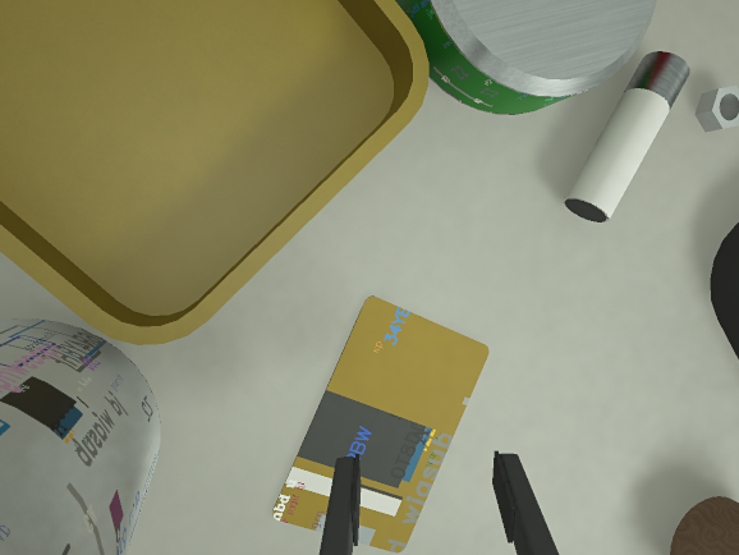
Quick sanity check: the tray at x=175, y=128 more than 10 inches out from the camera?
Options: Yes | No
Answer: No
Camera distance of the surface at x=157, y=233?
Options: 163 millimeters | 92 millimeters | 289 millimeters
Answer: 163 millimeters
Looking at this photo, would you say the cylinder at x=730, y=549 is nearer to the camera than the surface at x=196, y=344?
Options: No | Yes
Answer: No
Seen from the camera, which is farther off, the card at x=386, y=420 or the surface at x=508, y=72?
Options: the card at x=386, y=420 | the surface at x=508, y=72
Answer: the card at x=386, y=420
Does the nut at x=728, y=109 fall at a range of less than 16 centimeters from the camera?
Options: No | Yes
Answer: No
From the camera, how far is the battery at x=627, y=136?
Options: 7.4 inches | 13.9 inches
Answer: 7.4 inches
